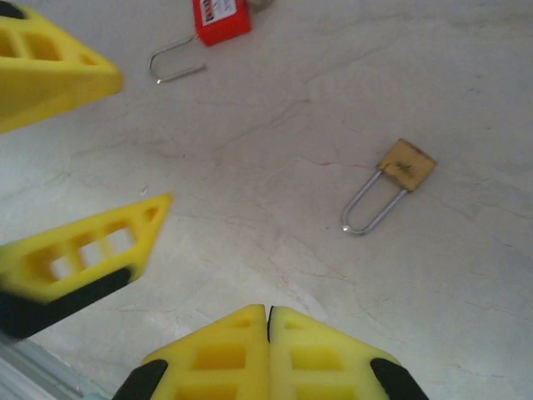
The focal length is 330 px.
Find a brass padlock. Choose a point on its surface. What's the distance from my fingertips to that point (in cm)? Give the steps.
Where the fingertips would meet: pixel (267, 324), depth ~ 9.3 cm
Brass padlock: pixel (405, 164), depth ~ 22.0 cm
Forward = object depth - fingertip depth = 22.0 - 9.3 = 12.7 cm
Right of the fingertips ~ 9.5 cm
Down from the fingertips ~ -6.0 cm
Distance = sqrt(forward**2 + right**2 + down**2) = sqrt(12.7**2 + 9.5**2 + (-6.0)**2) = 17.0 cm
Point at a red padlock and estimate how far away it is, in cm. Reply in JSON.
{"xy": [221, 20], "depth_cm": 27.3}
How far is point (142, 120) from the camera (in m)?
0.302
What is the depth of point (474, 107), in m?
0.226
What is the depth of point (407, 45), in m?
0.246
